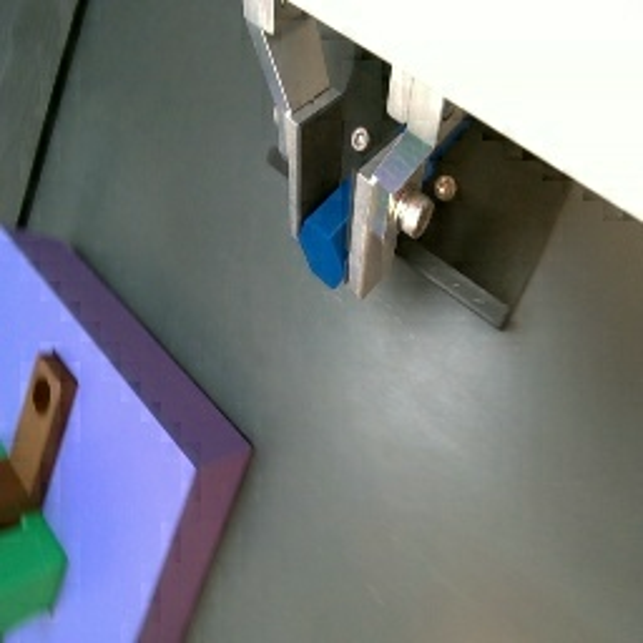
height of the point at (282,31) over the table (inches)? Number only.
4.2
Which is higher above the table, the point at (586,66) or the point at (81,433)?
point at (586,66)
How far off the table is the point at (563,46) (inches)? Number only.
5.5
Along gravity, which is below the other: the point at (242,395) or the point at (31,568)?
point at (242,395)
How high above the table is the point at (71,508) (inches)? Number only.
2.1
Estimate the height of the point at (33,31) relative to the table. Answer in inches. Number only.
0.9
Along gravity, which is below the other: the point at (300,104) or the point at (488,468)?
point at (488,468)
